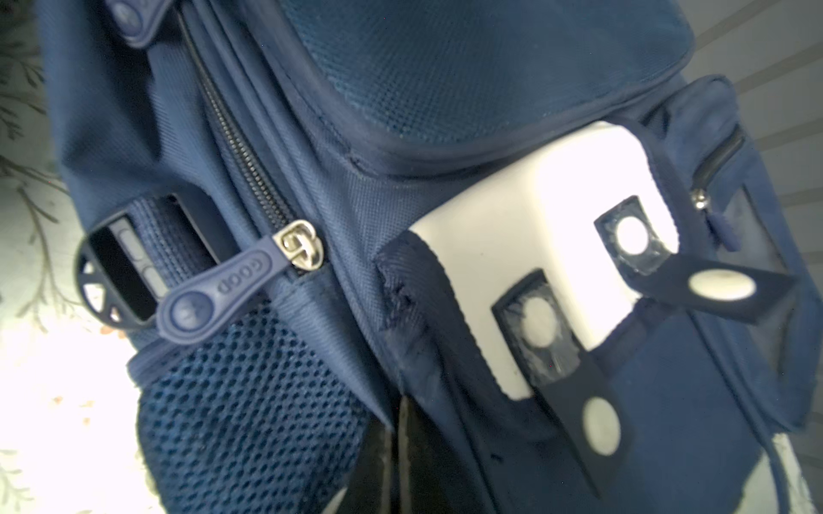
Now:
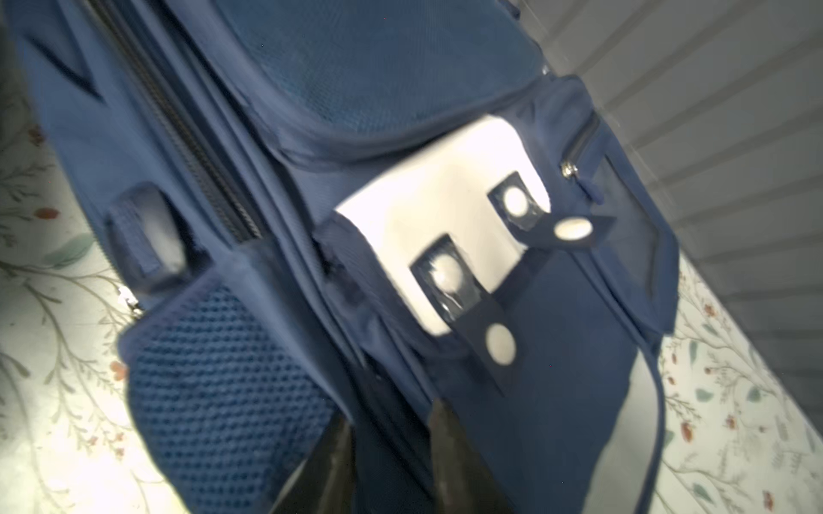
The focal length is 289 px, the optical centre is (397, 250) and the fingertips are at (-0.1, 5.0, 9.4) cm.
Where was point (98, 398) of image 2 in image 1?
[75, 349]
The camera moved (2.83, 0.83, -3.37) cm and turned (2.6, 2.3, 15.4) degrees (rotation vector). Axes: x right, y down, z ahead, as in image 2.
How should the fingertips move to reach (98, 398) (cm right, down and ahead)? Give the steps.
Match in image 1: (75, 349)
Lens distortion: small
Without the rotation = (75, 349) rotated by (-2.6, -2.3, -15.4) degrees = (83, 459)
Shift in y = 459 - 398 = 61 px
Pixels from centre = 459 - 250 = 209 px
Depth = (focal length * move down - pixels from centre * move ahead) / shift = (289 * 0.83 - 209 * (-3.37)) / 61 = (239.87 - (-704.33)) / 61 = 944.2 / 61 = 15.5 cm
Right of the camera ~ -16.0 cm
Down from the camera ~ 7.5 cm
From the fingertips = (right, down, depth) - fingertips = (-16.0, 7.5, 15.5) - (-0.1, 5.0, 9.4) = (-15.9, 2.5, 6.1) cm
Between the fingers? no
